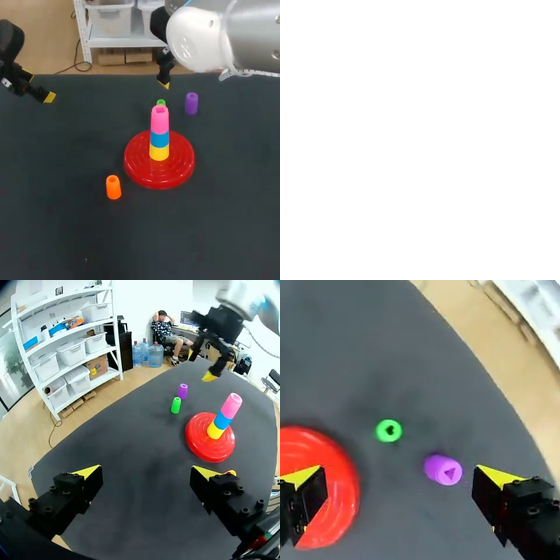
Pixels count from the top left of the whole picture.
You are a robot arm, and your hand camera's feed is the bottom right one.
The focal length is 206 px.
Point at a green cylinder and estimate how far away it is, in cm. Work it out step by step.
Pixel: (389, 429)
Endpoints: (375, 430), (402, 430)
Span in the image = 402 - 375 = 27 px
Actual span ≈ 3.0 cm
Depth = focal length · actual span / span in the image = 206 · 3.0 / 27 = 22.9 cm
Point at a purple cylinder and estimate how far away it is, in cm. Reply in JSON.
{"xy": [443, 468], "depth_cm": 22.3}
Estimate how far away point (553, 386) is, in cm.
125.2
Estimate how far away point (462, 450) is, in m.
0.286
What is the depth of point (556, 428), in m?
1.196
